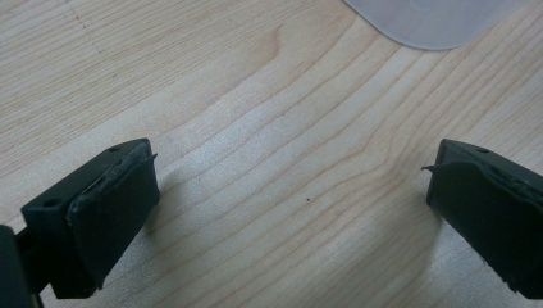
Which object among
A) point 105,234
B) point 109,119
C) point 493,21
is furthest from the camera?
point 493,21

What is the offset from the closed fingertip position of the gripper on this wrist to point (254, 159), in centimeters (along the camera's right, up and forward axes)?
(-1.6, 0.0, -1.1)

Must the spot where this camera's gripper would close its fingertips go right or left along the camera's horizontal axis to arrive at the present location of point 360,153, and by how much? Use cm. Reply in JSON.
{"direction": "right", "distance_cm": 2.3}

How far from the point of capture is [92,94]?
110 millimetres

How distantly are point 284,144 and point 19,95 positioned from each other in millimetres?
107

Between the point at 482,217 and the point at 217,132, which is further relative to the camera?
the point at 217,132

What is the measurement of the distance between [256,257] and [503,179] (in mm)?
68

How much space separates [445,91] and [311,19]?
6.5 centimetres

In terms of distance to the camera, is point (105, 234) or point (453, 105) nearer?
point (105, 234)

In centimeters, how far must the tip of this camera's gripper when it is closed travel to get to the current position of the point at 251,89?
3.3

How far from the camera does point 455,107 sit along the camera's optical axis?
10.9 cm

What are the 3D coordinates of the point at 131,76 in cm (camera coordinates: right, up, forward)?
(-5.8, 3.2, 11.4)

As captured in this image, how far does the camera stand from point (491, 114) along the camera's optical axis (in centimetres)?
10.8

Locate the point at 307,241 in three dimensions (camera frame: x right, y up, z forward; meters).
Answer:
(0.012, -0.028, 0.089)

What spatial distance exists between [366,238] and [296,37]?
0.087 metres

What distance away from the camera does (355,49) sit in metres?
0.120

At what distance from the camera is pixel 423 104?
11.0cm

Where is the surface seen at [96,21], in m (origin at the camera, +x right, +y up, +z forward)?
(-0.080, 0.061, 0.126)

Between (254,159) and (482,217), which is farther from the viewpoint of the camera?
(254,159)

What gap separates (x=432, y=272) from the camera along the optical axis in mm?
86

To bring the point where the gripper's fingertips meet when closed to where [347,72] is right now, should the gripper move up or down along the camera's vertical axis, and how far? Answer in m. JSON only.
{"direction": "up", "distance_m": 0.036}

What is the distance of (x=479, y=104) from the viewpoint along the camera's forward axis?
110 mm

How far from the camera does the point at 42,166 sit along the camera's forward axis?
0.323ft

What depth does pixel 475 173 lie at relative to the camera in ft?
0.226

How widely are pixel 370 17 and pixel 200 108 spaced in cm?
8.8

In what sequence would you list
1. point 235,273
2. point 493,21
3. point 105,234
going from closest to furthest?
point 105,234
point 235,273
point 493,21

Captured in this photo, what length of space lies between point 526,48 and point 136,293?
0.592 ft
